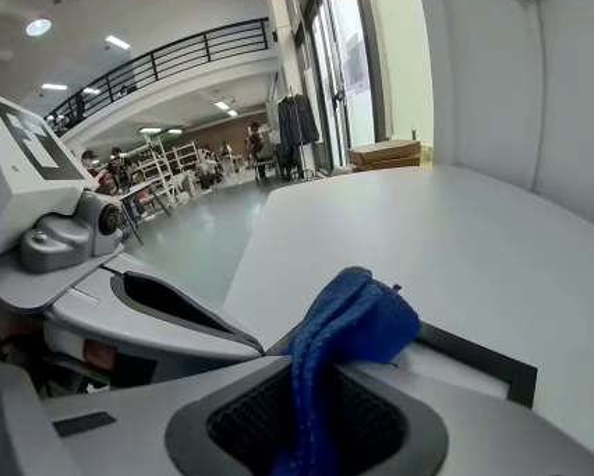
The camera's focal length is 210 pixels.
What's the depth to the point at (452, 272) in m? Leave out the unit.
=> 0.17
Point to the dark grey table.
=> Not in the image.
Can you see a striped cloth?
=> No.
